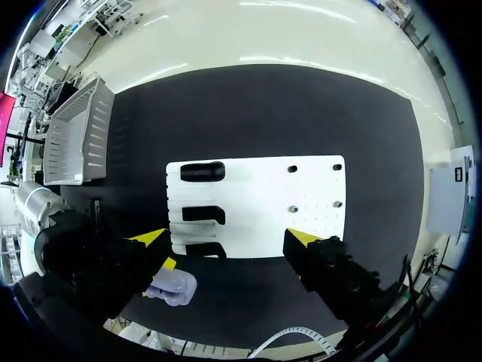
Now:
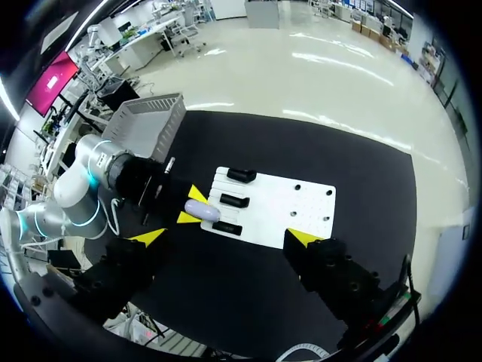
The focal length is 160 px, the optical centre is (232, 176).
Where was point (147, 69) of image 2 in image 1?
[87, 61]
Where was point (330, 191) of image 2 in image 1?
[338, 165]
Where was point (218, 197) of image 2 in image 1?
[179, 213]
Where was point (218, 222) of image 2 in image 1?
[190, 245]
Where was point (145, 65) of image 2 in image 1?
[85, 57]
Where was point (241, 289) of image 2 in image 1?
[247, 304]
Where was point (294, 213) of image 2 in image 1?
[294, 208]
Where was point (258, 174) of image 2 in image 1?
[230, 163]
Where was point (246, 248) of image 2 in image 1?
[239, 264]
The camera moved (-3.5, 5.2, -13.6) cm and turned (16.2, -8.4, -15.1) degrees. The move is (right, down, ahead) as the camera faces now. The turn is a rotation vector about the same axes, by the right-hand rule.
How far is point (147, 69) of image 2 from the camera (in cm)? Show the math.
Same point in image 1: (87, 61)
Lens distortion: too large to triangulate
Depth ≈ 247.1 cm
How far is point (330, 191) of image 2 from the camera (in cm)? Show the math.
Same point in image 1: (338, 165)
Lens distortion: too large to triangulate
Depth ≈ 31.3 cm
